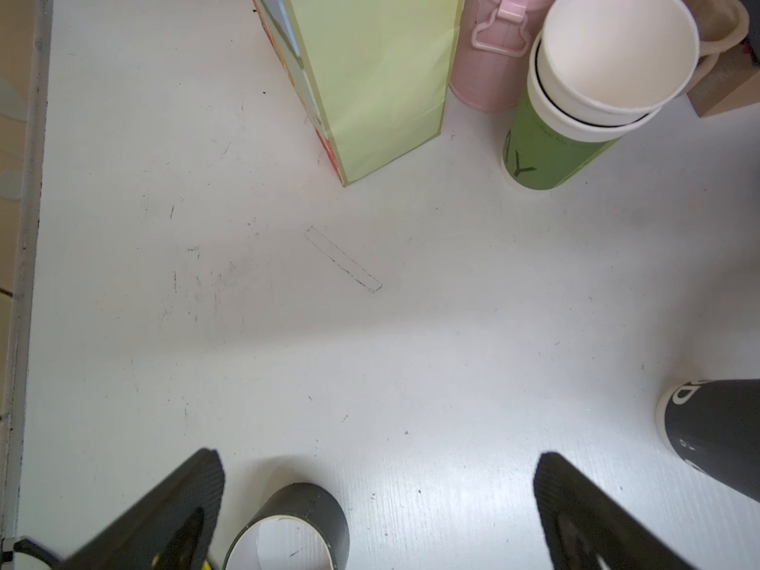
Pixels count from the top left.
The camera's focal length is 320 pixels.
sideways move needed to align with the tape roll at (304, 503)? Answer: 55 mm left
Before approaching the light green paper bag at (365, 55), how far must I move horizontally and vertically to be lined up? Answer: 6 mm left; 119 mm up
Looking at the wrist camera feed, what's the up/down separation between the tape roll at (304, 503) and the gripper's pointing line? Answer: 159 mm down
